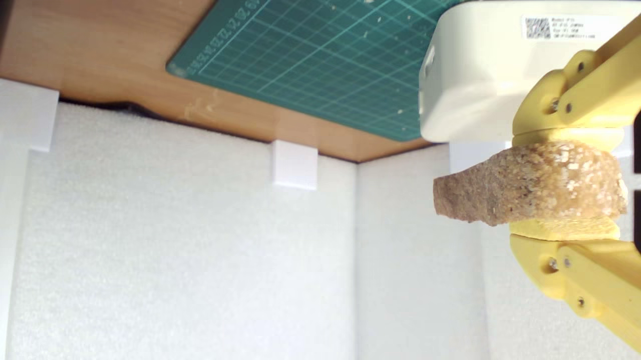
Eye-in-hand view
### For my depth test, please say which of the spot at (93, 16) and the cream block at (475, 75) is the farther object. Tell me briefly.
The spot at (93, 16) is farther.

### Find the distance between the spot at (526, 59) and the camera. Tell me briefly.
Roughly 22.0 centimetres.

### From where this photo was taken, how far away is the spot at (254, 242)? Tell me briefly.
I'd say 50.5 centimetres.

